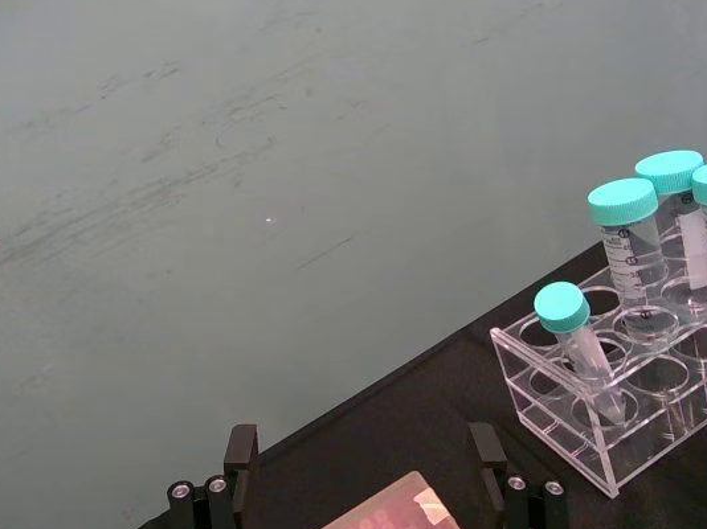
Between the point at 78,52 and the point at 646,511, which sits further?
the point at 78,52

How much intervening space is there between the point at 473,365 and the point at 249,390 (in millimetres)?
394

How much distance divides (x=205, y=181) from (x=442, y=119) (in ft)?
1.208

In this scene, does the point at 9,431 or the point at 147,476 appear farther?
the point at 147,476

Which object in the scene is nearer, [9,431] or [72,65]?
[72,65]

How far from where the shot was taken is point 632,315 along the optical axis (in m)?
0.342

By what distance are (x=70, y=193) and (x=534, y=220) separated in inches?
28.53

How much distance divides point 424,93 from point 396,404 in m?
0.474

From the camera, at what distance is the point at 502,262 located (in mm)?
917

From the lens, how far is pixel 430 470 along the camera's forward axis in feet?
1.425

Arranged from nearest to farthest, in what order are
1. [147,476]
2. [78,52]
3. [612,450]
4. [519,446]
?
[612,450] → [519,446] → [78,52] → [147,476]

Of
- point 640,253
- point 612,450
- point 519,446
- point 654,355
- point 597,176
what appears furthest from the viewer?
point 597,176

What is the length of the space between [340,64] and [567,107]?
0.404m

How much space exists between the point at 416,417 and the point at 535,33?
63.8cm

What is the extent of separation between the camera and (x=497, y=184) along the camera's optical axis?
2.835 feet

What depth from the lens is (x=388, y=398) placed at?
52.3 centimetres

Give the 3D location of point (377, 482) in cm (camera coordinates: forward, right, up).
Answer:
(44.2, 2.0, -18.1)

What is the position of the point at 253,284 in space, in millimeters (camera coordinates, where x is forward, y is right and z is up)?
(752, -145, -29)

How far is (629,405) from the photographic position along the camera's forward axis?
373 mm

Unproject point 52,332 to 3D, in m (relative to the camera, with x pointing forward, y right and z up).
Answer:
(0.663, -0.392, -0.089)

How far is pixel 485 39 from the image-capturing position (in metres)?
0.783

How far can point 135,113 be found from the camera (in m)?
0.639

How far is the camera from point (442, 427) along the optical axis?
46.9cm
